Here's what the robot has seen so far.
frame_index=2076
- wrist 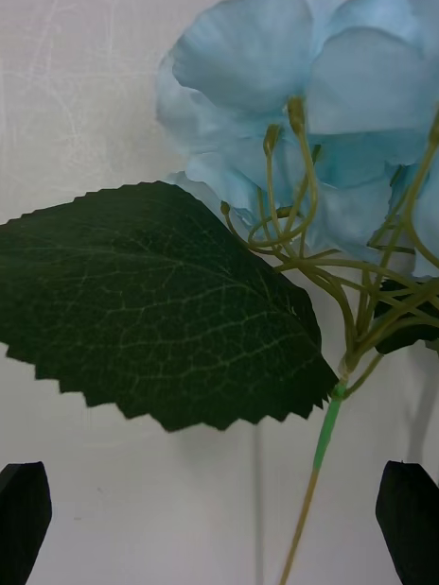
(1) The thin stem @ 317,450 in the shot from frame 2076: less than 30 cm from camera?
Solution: yes
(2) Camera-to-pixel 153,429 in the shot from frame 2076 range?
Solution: roughly 17.8 cm
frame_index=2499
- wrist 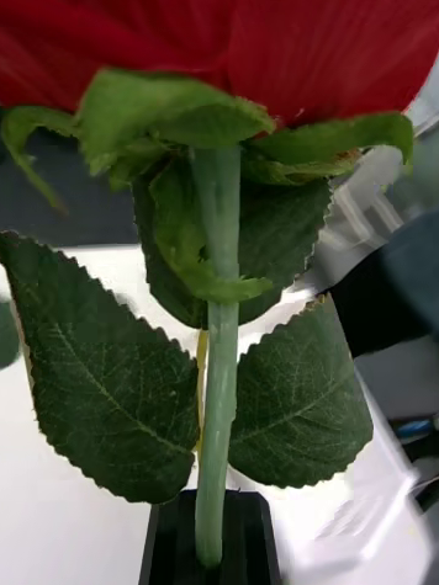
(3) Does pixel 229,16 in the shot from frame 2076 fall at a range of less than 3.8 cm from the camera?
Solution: no
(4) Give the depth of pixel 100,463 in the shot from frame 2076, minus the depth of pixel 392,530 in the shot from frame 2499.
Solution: -73.4 cm
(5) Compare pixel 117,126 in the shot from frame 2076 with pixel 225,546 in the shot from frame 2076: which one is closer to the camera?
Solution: pixel 117,126 in the shot from frame 2076
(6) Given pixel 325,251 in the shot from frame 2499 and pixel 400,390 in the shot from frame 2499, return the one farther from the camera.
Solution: pixel 400,390 in the shot from frame 2499
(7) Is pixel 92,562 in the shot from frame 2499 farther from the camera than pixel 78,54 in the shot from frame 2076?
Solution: yes
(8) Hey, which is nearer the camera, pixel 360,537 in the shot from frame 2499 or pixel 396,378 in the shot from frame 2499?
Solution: pixel 360,537 in the shot from frame 2499
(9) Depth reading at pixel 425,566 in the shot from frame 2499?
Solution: roughly 93.0 cm
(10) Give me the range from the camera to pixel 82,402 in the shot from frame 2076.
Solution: roughly 17.7 cm
